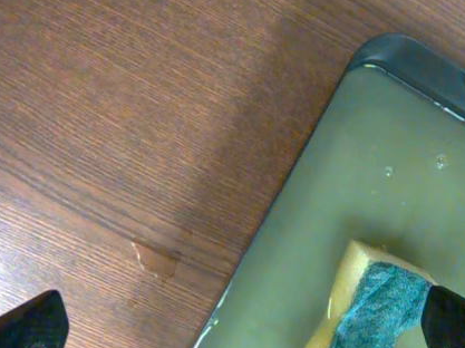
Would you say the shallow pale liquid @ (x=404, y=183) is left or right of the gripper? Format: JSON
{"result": "right"}

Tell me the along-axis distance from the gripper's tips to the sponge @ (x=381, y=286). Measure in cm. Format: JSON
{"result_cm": 8.7}

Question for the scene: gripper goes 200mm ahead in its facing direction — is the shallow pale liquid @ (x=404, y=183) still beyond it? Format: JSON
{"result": false}

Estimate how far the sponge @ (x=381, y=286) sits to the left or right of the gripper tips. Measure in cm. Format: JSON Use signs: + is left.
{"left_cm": -7.6}

